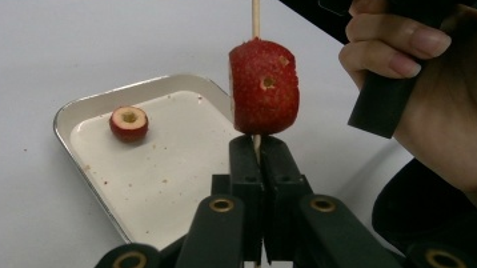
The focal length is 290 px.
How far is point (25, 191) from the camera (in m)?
0.19
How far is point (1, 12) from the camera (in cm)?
30.8
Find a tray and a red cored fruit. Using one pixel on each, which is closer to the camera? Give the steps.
Tray: pixel (147, 176), depth: about 21.5 cm
Red cored fruit: pixel (263, 76), depth: about 8.7 cm
Compare the depths: 8.7 < 21.5
Closer to the camera: red cored fruit
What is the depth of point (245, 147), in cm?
9.6
